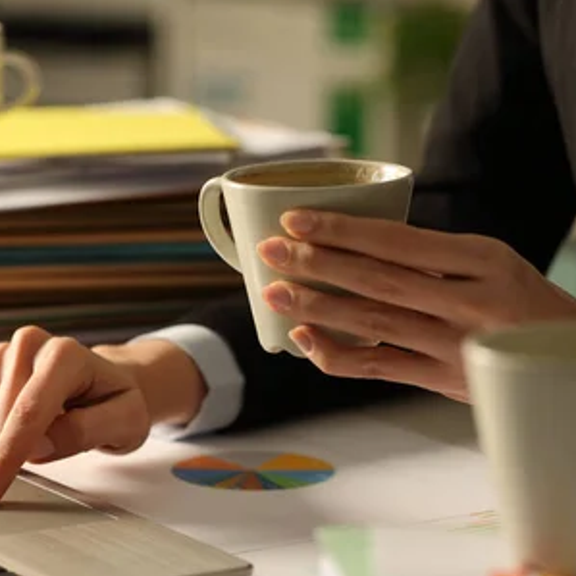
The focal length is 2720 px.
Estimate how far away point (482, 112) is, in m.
1.556
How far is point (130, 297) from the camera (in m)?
1.547
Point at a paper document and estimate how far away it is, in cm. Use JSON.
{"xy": [70, 176], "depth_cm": 155.0}
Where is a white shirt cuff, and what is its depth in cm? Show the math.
Position in the image: (212, 376)
Edge pixels: (193, 324), (214, 430)
Size in the image = sqrt((214 - 193)^2 + (430 - 324)^2) = 108 px
True size: about 5.4 cm
Distance = focal length * true size / size in the image = 2720 * 5.4 / 108 = 136.0 cm
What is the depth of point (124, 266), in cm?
152.9
